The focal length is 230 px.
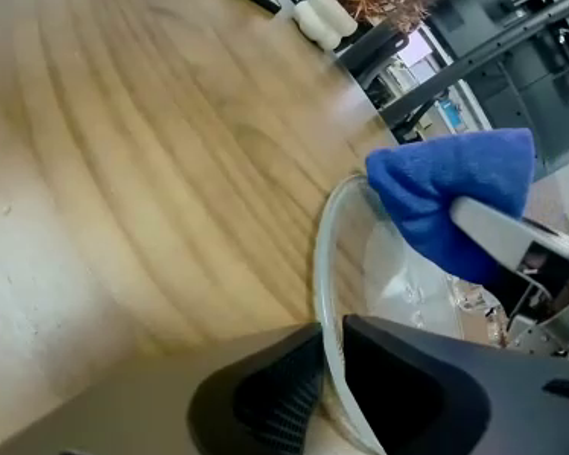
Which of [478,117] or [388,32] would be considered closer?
[388,32]

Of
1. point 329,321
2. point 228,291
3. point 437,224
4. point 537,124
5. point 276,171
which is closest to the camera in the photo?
point 228,291

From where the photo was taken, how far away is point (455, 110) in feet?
7.309

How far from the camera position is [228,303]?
0.093m

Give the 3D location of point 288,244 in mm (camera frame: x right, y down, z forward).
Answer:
(2, 9, 127)

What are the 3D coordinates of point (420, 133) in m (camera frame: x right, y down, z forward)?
(1.574, -1.121, 2.256)

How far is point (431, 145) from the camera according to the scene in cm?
16.1

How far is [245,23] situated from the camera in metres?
0.201

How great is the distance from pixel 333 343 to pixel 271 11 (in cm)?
42.0

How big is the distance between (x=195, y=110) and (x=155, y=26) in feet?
0.258

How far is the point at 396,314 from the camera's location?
15.1 cm

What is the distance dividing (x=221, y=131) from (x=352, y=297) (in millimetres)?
129

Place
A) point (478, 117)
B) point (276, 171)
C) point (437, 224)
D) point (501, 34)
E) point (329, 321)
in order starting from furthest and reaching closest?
1. point (478, 117)
2. point (501, 34)
3. point (437, 224)
4. point (276, 171)
5. point (329, 321)

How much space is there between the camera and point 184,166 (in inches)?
4.07

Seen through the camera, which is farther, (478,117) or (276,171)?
(478,117)

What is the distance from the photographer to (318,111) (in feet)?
0.739

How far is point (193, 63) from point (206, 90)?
0.026 m

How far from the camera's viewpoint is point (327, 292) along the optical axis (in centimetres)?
11.6

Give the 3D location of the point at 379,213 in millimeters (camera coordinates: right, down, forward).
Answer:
(90, -13, 205)

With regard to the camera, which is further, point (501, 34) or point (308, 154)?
point (501, 34)

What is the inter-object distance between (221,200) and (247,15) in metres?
0.254

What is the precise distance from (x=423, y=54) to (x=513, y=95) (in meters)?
2.164

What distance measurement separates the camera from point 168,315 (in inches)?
3.03
